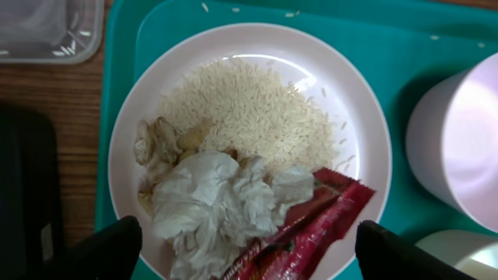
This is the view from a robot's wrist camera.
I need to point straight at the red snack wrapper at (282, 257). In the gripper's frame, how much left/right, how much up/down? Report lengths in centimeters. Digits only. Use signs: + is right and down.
(+2.0, +5.5)
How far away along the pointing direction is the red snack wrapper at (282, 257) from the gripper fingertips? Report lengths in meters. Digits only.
0.032
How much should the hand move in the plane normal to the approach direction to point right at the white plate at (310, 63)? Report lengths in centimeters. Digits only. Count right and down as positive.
(+4.1, -4.4)
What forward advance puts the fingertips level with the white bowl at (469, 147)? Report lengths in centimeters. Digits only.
10.9
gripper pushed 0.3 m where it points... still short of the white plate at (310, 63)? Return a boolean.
false
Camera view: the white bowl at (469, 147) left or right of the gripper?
right
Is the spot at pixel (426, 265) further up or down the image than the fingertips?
down
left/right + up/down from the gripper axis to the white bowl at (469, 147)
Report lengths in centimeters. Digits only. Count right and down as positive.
(+17.7, +2.1)
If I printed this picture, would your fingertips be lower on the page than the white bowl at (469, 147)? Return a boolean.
true
